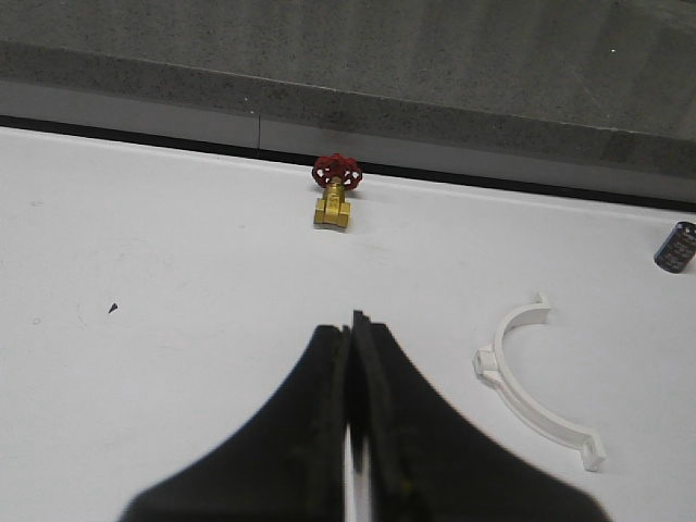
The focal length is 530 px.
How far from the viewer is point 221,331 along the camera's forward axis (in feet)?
1.345

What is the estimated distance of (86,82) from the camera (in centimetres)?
53.4

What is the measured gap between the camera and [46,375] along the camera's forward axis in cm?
36.1

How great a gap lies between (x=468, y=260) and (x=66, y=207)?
376mm

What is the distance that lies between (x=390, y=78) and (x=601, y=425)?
38.1cm

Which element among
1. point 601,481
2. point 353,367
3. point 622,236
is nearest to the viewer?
point 353,367

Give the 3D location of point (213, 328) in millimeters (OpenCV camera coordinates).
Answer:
(-104, 71, 411)

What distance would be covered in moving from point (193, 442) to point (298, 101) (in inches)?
13.38

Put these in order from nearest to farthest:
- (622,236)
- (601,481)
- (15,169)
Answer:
(601,481), (15,169), (622,236)

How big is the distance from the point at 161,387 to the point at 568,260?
0.394m

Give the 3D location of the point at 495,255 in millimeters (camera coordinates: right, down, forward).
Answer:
(145, 18, 529)

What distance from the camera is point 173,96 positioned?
21.38 inches

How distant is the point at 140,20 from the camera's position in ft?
1.927

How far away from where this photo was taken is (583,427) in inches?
14.62

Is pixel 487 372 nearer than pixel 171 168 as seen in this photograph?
Yes

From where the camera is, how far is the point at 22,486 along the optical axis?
30.8 centimetres

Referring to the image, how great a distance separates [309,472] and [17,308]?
1.352ft

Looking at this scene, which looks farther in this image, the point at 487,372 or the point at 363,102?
the point at 363,102

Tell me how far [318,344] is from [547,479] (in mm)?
57

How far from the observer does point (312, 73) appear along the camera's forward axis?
554 millimetres

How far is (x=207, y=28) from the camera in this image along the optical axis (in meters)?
0.596

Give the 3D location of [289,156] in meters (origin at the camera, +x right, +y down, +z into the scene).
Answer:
(-0.066, -0.090, 0.596)

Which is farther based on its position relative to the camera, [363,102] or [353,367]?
[363,102]
